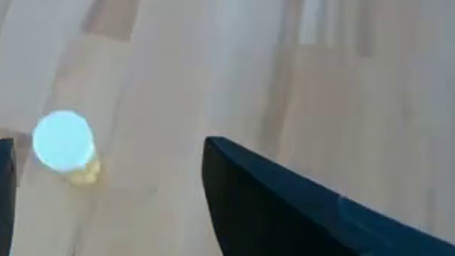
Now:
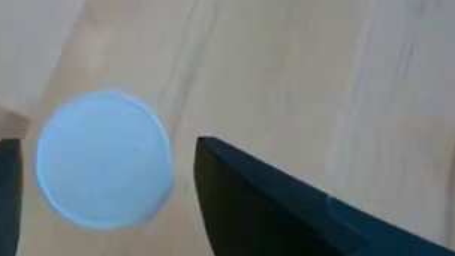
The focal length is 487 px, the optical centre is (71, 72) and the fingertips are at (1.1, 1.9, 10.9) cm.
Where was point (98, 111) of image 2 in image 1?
[64, 118]
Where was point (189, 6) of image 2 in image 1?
[117, 61]
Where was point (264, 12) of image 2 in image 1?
[159, 61]
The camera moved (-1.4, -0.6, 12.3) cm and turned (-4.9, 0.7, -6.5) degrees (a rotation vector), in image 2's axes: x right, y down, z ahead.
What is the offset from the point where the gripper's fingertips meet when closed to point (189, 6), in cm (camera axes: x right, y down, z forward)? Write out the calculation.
Same point in image 1: (117, 61)
Lens distortion: small
Without the rotation = (117, 61) rotated by (4.9, -0.7, 6.5) degrees = (115, 24)
Disparity in x = 115 - 189 = -74 px
Pixels from centre = 115 - 71 = 44 px
Depth = (focal length * move right - pixels from centre * move ahead) / disparity = (487 * (-1.4) - 44 * 12.3) / (-74) = (-681.8 - 541.2) / (-74) = -1223 / (-74) = 16.5 cm
Right of the camera = (x - centre x) * depth / focal length = (189 - 71) * 16.5 / 487 = 4.0 cm
Down from the camera = (y - centre y) * depth / focal length = (6 - 72) * 16.5 / 487 = -2.2 cm
From the fingertips = (right, down, depth) - fingertips = (4.0, -2.2, 16.5) - (1.1, 1.9, 10.9) = (2.9, -4.1, 5.6) cm
Between the fingers? no
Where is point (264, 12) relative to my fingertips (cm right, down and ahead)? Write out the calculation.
Same point in image 1: (159, 61)
Lens distortion: small
Without the rotation = (159, 61) rotated by (4.9, -0.7, 6.5) degrees = (156, 29)
Disparity in x = 156 - 264 = -108 px
Pixels from centre = 156 - 71 = 85 px
Depth = (focal length * move right - pixels from centre * move ahead) / disparity = (487 * (-1.4) - 85 * 12.3) / (-108) = (-681.8 - 1045.5) / (-108) = -1727.3 / (-108) = 16.0 cm
Right of the camera = (x - centre x) * depth / focal length = (264 - 71) * 16.0 / 487 = 6.3 cm
Down from the camera = (y - centre y) * depth / focal length = (12 - 72) * 16.0 / 487 = -2.0 cm
From the fingertips = (right, down, depth) - fingertips = (6.3, -2.0, 16.0) - (1.1, 1.9, 10.9) = (5.2, -3.9, 5.1) cm
Between the fingers? no
